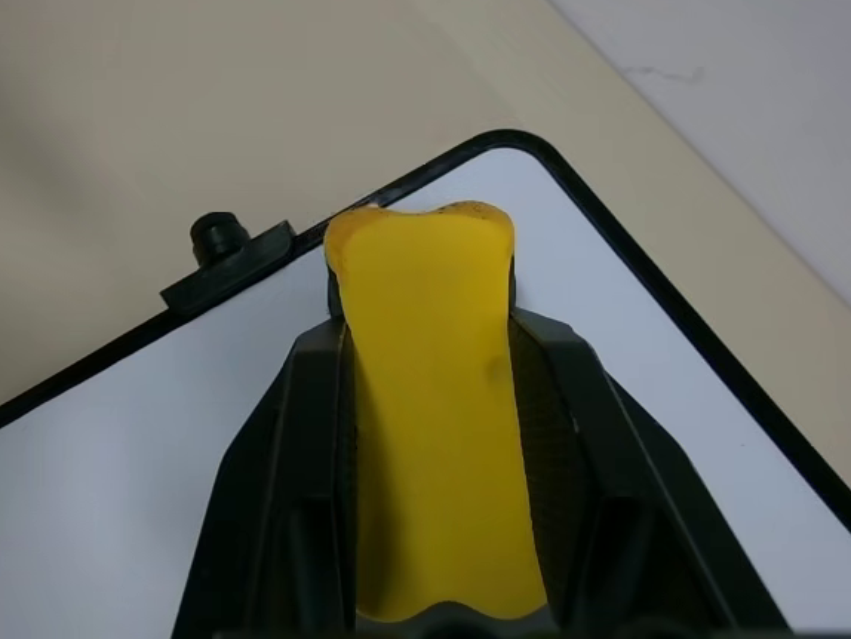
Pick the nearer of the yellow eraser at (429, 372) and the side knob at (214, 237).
The yellow eraser.
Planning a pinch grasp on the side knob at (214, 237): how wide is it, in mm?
12 mm.
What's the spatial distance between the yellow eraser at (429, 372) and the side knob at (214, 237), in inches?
2.5 in.
